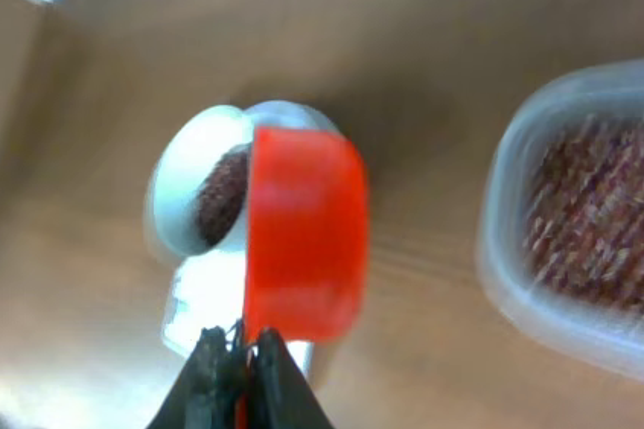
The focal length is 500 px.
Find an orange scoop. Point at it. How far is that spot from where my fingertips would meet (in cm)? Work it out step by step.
Where the fingertips would meet: at (248, 352), depth: about 9.5 cm
Orange scoop: at (306, 187), depth: about 11.5 cm
Ahead = object depth - fingertip depth = 11.5 - 9.5 = 2.0 cm
Right of the fingertips: about 1.3 cm
Down from the fingertips: about -3.1 cm
Distance = sqrt(ahead^2 + right^2 + down^2) = sqrt(2.0^2 + 1.3^2 + (-3.1)^2) = 3.9 cm
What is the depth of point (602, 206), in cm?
22.9
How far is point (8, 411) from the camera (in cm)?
66.7
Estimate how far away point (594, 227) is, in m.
0.23
